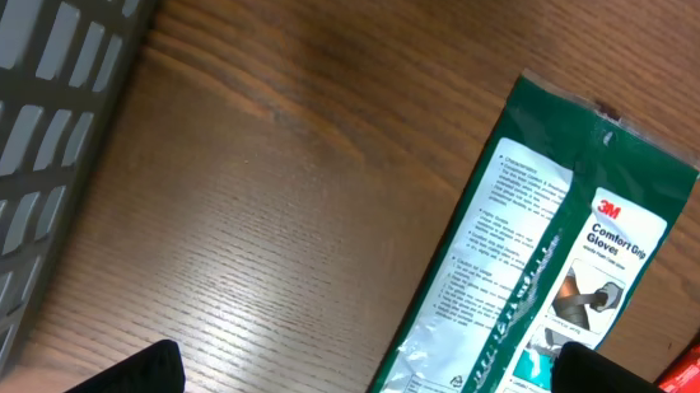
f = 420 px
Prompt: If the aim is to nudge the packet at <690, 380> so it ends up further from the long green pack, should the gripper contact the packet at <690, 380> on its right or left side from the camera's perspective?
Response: Left

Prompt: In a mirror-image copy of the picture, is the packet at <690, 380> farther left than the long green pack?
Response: Yes

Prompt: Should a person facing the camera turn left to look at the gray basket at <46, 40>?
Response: No

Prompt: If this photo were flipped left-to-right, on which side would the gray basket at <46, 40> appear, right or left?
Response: Right

